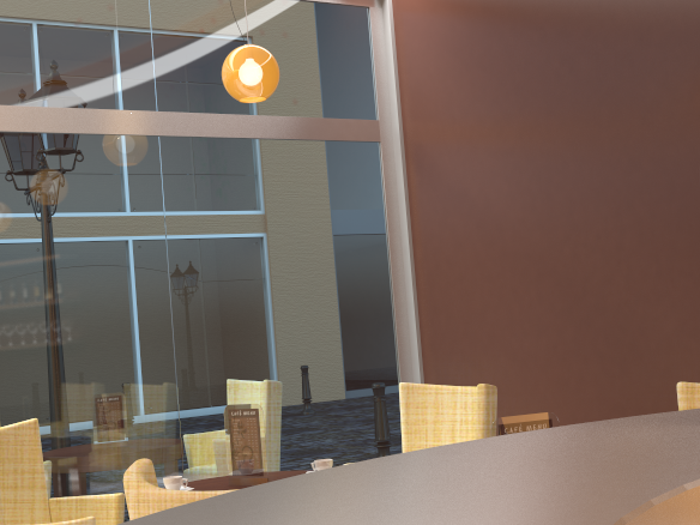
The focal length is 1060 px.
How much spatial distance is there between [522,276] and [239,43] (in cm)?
223

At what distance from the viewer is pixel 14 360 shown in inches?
221

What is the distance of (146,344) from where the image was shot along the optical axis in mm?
6005

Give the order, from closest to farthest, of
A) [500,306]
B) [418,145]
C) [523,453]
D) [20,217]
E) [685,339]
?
[523,453]
[685,339]
[20,217]
[500,306]
[418,145]

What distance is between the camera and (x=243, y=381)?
6.30 metres

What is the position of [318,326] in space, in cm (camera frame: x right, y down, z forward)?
(-20, 40, 661)

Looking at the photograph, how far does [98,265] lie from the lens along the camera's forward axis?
19.4 feet

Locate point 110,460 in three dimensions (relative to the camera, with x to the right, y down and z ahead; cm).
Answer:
(-132, 110, 583)

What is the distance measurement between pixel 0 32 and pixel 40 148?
0.65m

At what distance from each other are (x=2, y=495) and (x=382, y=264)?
10.5 ft

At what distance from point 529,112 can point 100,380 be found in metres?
2.80

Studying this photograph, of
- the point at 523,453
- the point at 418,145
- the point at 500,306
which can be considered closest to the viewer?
the point at 523,453

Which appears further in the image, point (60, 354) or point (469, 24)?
point (469, 24)

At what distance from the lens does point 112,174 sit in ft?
19.7

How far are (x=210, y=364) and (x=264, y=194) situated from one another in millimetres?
1097

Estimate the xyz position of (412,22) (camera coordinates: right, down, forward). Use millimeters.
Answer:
(402, -1542, 6848)

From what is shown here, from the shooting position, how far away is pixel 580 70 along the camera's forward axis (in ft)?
18.2

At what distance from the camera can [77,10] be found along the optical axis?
598 cm

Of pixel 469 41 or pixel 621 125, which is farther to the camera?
pixel 469 41

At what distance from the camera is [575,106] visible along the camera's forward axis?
5607 millimetres

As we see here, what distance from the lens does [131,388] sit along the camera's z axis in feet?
19.5

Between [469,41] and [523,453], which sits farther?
[469,41]

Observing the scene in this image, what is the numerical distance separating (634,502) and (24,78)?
17.6ft
